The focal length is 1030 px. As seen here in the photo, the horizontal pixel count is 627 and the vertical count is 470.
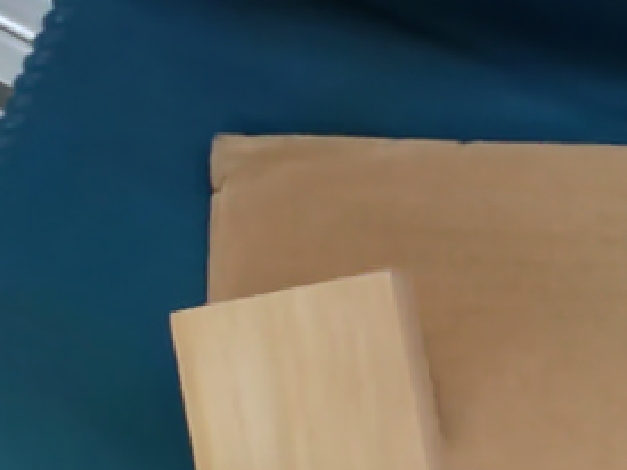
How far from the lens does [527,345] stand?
0.314 metres

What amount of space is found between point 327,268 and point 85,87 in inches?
3.86

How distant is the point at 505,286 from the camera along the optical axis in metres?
0.314

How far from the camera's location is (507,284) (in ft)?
1.030

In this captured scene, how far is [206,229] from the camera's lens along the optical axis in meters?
0.330

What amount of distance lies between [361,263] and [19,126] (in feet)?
0.397

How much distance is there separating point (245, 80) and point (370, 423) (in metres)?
0.160

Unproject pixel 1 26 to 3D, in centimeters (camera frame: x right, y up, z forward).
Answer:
(-10.2, 6.8, 33.9)

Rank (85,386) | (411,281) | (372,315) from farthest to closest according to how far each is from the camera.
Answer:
(85,386) > (411,281) > (372,315)

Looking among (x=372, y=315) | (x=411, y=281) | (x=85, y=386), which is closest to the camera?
(x=372, y=315)

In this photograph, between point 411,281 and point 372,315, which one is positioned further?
point 411,281

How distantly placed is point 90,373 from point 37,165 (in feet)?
0.229

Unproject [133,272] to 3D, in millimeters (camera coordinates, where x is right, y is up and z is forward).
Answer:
(-58, -12, 335)

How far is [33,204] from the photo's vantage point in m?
0.339

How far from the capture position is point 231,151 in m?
0.326

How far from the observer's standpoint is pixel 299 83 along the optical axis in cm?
32.4

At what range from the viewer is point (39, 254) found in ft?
1.112

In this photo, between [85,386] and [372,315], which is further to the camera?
[85,386]

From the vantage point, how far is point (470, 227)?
12.40 inches

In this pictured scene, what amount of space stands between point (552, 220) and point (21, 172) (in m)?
0.171

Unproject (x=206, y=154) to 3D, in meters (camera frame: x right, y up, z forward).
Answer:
(-0.034, 0.026, 0.330)

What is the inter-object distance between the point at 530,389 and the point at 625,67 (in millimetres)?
101
